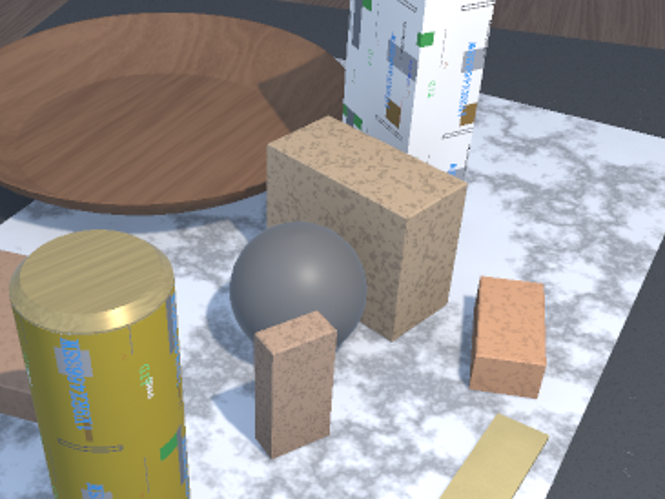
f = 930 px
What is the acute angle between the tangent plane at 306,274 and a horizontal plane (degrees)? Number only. 39
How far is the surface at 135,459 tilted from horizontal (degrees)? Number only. 90
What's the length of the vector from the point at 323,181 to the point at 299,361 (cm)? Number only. 11.4
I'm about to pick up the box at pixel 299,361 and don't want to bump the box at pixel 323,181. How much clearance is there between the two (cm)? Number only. 6.6
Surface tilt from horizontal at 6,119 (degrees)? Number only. 29
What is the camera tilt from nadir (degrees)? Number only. 54
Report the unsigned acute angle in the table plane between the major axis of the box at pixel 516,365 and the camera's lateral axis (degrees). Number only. 82
